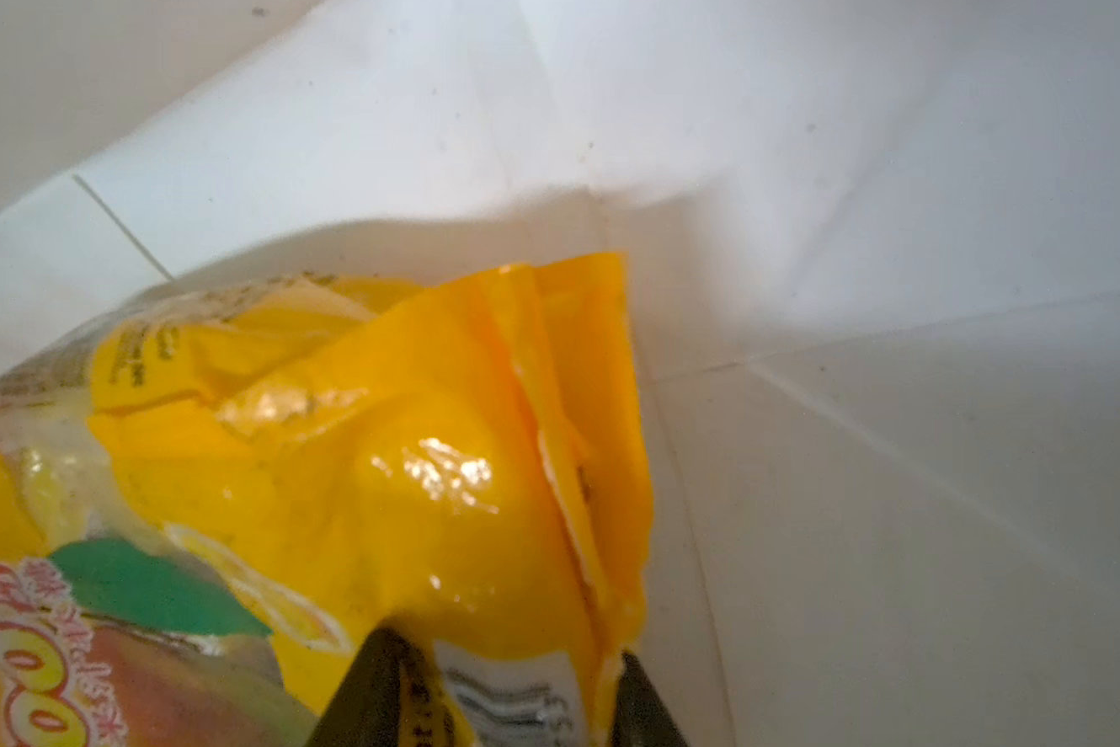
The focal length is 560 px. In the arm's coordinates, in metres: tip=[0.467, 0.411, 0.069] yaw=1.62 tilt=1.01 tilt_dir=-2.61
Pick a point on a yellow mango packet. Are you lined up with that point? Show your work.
Yellow mango packet: at (406, 473)
Going straight down, the gripper lands at: (507, 659)
Offset right in the image ≈ 0.006 m (measured parallel to the ground, though from here the point appears left of the landing spot)
Offset up in the image ≈ 0.024 m
Image right, in the arm's axes = (cos(yaw), sin(yaw)) = (cos(1.62), sin(1.62)) = (-0.049, 0.999)
Image up, in the arm's axes = (-sin(yaw), cos(yaw)) = (-0.999, -0.049)
Move = offset right * image right + offset up * image up = 0.006 * (-0.049, 0.999) + 0.024 * (-0.999, -0.049) = (-0.024, 0.005) m
Goal = tip + move = (0.467, 0.411) + (-0.024, 0.005) = (0.443, 0.416) m
Length of the move = sqrt((-0.024)^2 + 0.005^2) = 0.025 m
Lined up (within 0.02 m)? 0.025 >= 0.02, so no
